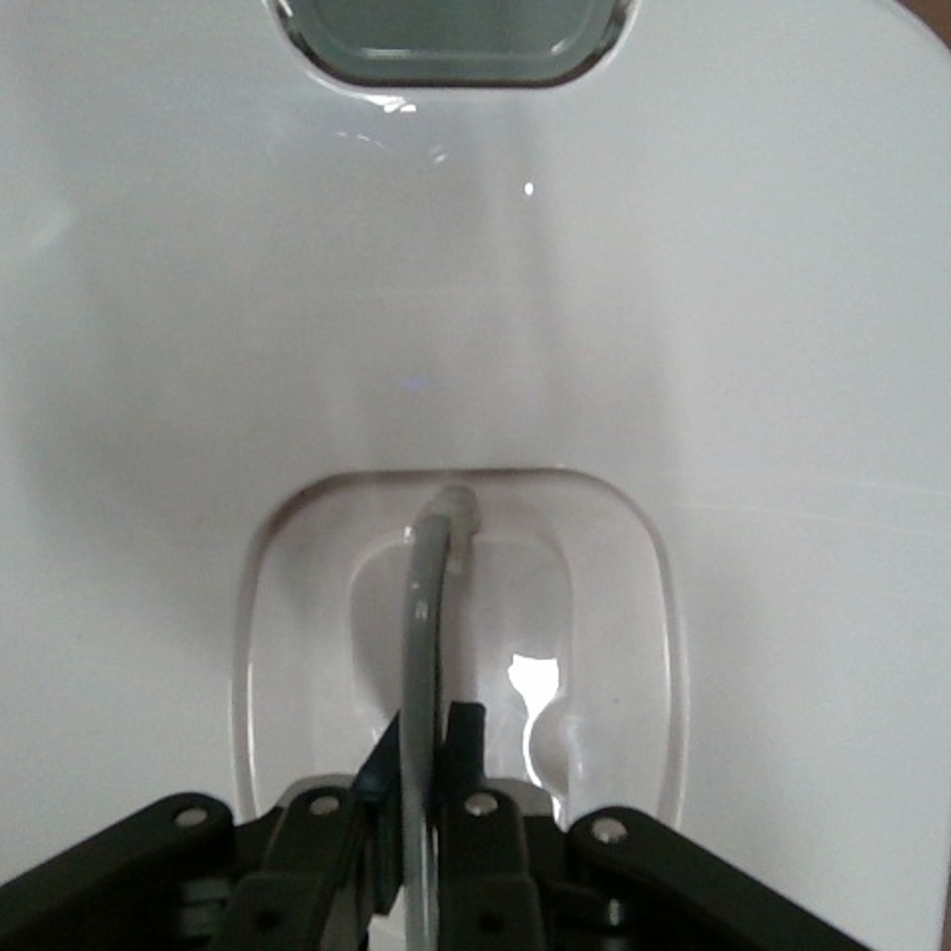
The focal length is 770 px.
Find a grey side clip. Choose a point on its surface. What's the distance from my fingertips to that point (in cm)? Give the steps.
Where the fingertips would meet: at (433, 774), depth ≈ 16.4 cm
Grey side clip: at (446, 30), depth ≈ 14.0 cm
Forward = object depth - fingertip depth = 14.0 - 16.4 = -2.4 cm
Right of the fingertips ≈ 0.4 cm
Down from the fingertips ≈ -14.6 cm
Distance = √(forward² + right² + down²) = √((-2.4)² + 0.4² + (-14.6)²) = 14.8 cm
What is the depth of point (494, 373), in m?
0.154
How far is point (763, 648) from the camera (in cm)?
16.6
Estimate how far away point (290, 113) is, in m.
0.136
